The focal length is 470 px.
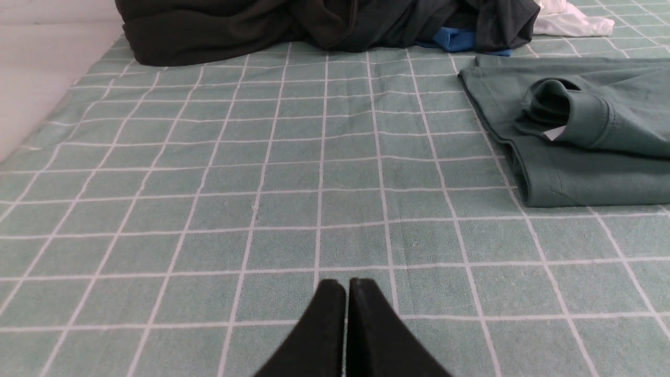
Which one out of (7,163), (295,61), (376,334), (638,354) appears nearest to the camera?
(376,334)

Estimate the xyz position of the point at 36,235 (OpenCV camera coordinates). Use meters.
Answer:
(-0.216, 0.029, 0.341)

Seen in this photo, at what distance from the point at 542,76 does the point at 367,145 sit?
0.216 m

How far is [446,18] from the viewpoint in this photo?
55.5cm

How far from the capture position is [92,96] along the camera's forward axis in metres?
0.510

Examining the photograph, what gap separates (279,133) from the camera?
0.437 m

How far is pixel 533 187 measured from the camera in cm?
33.7

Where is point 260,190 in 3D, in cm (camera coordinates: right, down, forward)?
(-6.1, -0.3, 37.1)

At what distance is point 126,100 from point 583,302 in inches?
17.85

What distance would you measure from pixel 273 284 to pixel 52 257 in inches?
6.14

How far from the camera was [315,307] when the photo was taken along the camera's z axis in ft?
0.321

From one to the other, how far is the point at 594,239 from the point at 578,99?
102mm

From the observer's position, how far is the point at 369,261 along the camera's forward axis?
12.13 inches

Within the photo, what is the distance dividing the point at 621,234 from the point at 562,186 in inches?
1.91

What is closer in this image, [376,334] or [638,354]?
[376,334]

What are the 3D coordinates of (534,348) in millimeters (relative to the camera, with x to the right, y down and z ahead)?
(105, 82, 253)

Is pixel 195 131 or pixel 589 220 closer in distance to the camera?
pixel 589 220

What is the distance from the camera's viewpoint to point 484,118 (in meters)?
0.435

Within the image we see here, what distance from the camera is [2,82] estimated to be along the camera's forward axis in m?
0.575

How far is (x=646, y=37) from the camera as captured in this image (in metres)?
0.564

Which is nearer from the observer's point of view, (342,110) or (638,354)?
(638,354)

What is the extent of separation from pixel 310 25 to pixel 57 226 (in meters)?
0.355

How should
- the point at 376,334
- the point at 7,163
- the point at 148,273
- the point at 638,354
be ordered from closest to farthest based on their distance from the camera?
the point at 376,334
the point at 638,354
the point at 148,273
the point at 7,163
